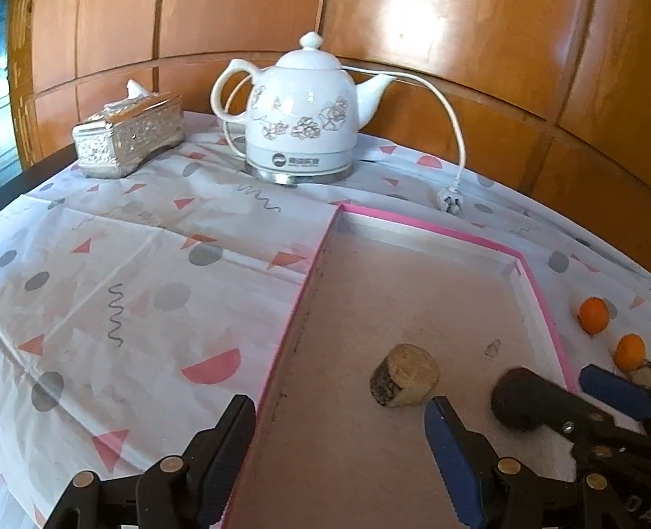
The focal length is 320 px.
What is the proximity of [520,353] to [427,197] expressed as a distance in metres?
0.251

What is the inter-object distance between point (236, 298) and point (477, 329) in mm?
180

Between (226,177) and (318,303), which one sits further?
(226,177)

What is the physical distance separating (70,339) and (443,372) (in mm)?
261

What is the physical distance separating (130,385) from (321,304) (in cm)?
13.8

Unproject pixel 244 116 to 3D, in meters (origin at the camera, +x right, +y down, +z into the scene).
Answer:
(-0.104, -0.194, 0.377)

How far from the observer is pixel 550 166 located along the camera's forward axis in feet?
1.337

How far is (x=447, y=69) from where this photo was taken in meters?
0.395

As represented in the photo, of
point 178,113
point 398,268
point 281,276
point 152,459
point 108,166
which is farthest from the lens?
point 178,113

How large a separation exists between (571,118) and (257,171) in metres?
0.471

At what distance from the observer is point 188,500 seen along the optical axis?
0.057 m

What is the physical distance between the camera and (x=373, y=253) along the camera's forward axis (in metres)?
0.281

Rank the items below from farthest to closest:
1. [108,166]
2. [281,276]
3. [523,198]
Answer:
[523,198]
[108,166]
[281,276]

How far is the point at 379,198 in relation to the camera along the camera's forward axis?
34.7 centimetres

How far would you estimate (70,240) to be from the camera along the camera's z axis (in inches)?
10.62

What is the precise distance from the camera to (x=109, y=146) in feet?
1.189

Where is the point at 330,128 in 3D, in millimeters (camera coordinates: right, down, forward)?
(4, -160, 354)

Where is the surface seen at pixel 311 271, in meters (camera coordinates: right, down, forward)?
(-0.009, 0.004, 0.210)

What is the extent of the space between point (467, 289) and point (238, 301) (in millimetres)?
187

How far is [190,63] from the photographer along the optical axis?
20.46 inches

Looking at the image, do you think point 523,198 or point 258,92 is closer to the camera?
point 258,92

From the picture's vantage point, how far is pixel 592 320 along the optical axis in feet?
0.794

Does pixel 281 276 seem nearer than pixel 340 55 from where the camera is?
Yes
